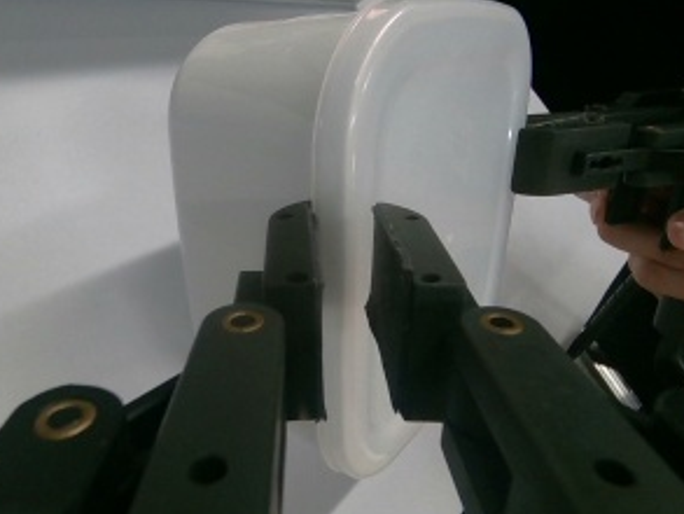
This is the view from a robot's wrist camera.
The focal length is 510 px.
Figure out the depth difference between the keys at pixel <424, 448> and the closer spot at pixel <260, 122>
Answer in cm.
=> Keys not found
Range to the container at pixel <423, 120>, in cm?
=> 15.5 cm
